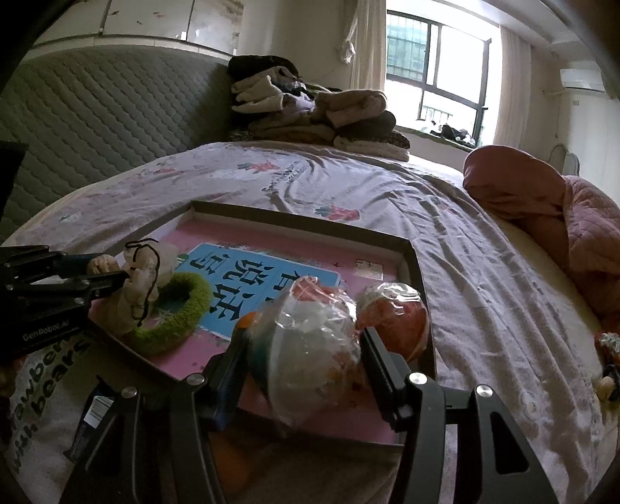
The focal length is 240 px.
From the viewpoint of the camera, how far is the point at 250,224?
29.7 centimetres

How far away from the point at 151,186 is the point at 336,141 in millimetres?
913

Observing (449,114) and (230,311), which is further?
(449,114)

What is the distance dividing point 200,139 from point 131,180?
0.643 metres

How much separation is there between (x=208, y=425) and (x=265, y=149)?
2.799 ft

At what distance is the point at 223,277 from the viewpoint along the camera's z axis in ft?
0.703

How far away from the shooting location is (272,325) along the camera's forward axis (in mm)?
98

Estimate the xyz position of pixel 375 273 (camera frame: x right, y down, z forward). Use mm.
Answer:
(71, 2, 242)

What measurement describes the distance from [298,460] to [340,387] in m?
0.054

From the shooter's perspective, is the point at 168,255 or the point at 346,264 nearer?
the point at 168,255

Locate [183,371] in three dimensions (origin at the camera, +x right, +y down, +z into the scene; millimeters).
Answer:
(-80, 65, 130)

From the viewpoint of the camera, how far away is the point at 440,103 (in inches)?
89.96

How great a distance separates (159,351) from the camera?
0.135m

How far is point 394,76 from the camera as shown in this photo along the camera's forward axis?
226.5 cm

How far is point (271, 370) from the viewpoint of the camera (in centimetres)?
8.8

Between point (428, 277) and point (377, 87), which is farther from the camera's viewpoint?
point (377, 87)

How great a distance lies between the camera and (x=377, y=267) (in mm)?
251

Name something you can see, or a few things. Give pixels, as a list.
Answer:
- clear-wrapped round packet (310,349)
